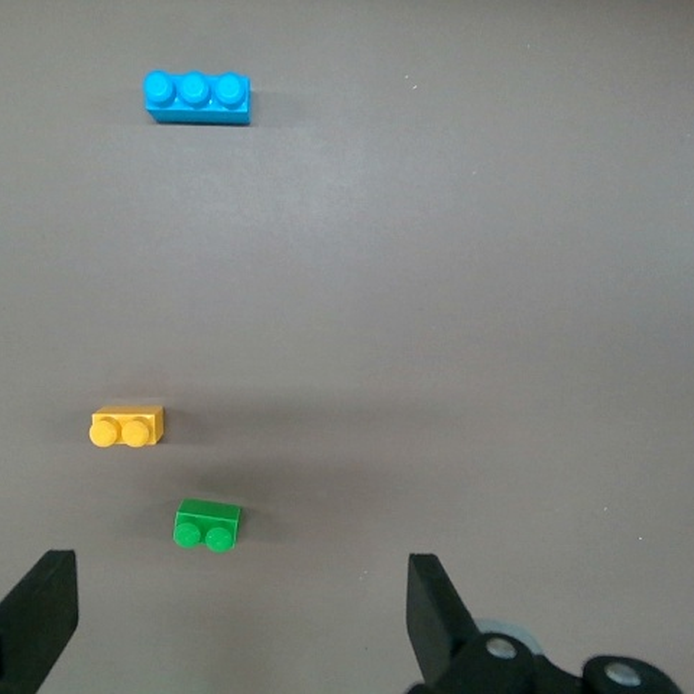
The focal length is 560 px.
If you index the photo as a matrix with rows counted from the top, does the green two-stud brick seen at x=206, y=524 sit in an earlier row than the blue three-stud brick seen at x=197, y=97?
no
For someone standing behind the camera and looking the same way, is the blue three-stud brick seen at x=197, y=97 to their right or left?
left
